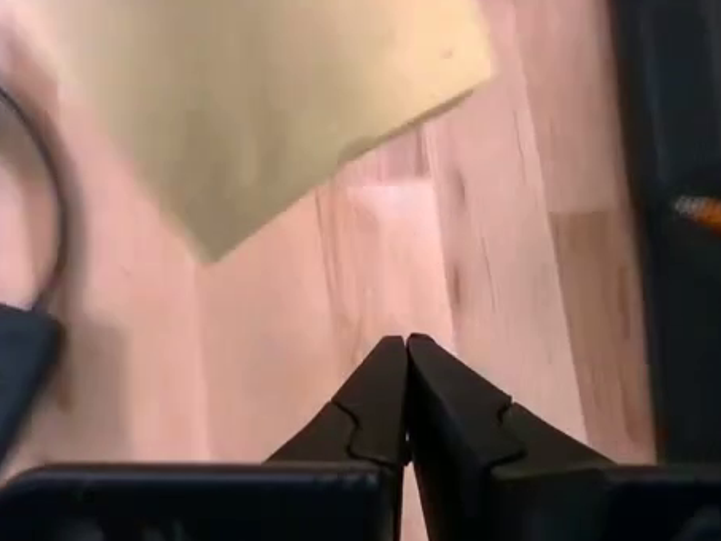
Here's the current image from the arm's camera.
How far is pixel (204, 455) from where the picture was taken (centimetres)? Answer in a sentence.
From the viewpoint of this photo, pixel (204, 455) is 16.9 cm away.
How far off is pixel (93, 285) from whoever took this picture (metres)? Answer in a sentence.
Measured from the camera, pixel (93, 285) is 0.172 m away.
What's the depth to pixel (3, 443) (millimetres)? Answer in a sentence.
The range from the camera to pixel (3, 443) is 148 mm.
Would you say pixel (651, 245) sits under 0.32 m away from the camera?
yes
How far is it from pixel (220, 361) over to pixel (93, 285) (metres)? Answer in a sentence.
Taking depth into account, pixel (220, 361) and pixel (93, 285) are 0.049 m apart.
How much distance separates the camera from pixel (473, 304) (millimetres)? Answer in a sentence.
In this image, the depth of pixel (473, 304) is roughly 184 mm.
